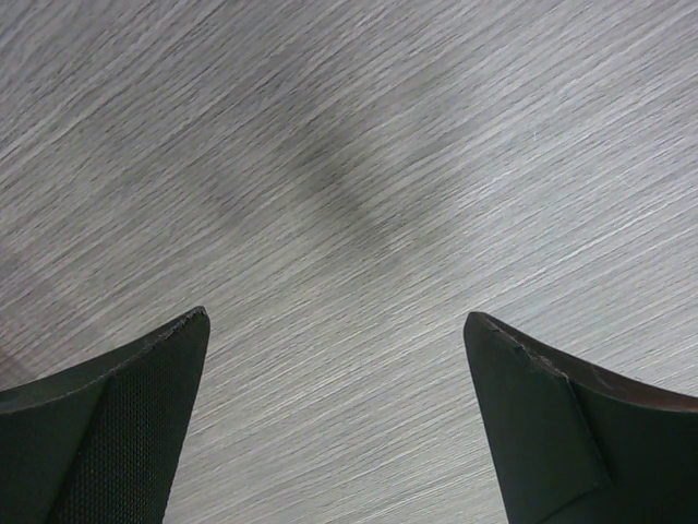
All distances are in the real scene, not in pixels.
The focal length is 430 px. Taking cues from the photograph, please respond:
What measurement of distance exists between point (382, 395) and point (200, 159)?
14.4 centimetres

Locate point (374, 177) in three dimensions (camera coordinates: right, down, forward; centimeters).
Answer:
(1.0, -3.5, 17.1)

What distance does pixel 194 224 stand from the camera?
0.18m

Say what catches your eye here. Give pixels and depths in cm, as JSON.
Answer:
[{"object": "bare grey wood-grain table", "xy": [349, 164], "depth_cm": 16.9}]

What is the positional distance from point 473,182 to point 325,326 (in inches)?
3.66

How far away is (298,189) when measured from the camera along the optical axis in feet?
0.57

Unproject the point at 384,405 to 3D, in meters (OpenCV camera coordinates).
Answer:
(0.018, 0.074, 0.226)

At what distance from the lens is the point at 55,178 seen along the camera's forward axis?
0.17 metres

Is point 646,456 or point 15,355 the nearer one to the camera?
point 646,456

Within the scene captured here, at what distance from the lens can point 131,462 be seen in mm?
93

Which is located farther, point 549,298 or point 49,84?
point 549,298

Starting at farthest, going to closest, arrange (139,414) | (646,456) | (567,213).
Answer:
(567,213)
(139,414)
(646,456)

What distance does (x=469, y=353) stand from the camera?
0.14 meters

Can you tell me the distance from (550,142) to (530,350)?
0.322ft

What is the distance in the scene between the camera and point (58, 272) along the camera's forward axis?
0.19 m

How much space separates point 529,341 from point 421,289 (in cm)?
8.5

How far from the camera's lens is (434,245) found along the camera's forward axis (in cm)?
18.5

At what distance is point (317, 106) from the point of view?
15.9 centimetres
